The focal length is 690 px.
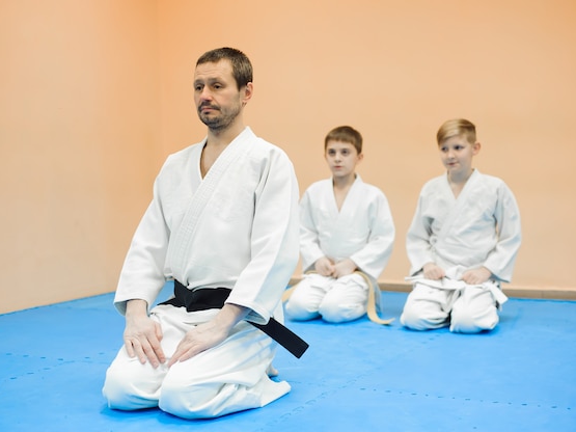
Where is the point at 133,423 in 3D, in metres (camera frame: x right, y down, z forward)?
(-0.57, 0.76, 2.51)

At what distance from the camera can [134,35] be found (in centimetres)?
683

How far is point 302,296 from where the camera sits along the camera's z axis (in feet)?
15.8

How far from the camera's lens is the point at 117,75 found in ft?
21.5

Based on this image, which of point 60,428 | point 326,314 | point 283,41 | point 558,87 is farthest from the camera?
point 283,41

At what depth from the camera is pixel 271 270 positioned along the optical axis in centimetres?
270

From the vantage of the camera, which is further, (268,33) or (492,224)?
(268,33)

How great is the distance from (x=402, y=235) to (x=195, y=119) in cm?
246

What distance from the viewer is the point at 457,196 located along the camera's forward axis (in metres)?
4.79

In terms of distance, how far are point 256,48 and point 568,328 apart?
398 centimetres

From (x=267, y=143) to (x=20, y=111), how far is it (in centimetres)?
317

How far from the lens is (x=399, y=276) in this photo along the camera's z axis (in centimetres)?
624

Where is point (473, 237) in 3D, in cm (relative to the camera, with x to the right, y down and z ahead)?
(127, 15, 471)

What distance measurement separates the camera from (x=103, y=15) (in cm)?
637

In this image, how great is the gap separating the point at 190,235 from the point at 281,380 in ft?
2.64

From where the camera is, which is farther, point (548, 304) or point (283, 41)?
point (283, 41)

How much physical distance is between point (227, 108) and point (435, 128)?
3.51m

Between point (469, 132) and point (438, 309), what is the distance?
48.1 inches

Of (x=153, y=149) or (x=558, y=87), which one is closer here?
(x=558, y=87)

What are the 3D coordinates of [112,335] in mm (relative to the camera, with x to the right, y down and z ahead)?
(-1083, 740, 4224)

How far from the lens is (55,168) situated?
5723mm

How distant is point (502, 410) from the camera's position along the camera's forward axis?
261 cm

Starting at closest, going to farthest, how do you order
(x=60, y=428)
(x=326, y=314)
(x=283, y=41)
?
(x=60, y=428)
(x=326, y=314)
(x=283, y=41)
